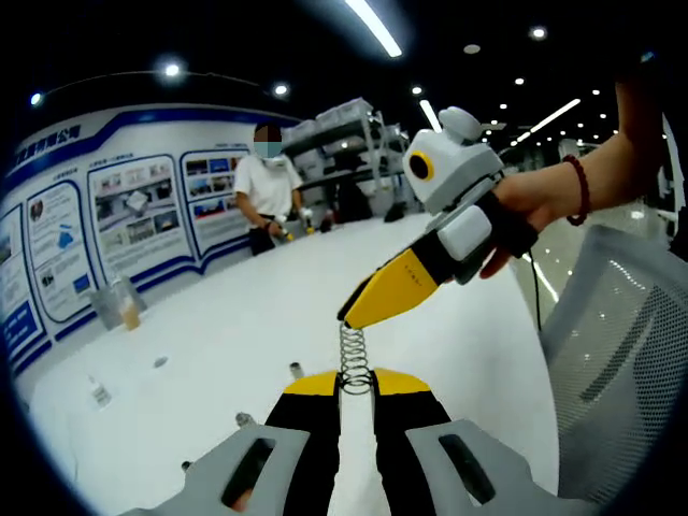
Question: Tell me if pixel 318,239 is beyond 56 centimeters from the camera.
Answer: yep

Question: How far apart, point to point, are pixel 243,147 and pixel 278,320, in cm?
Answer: 269.2 centimeters

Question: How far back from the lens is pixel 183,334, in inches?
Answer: 16.7 inches

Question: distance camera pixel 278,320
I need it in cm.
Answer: 43.0 centimeters

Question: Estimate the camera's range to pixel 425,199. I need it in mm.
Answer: 195 millimeters

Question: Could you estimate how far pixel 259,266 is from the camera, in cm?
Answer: 97.3 centimeters

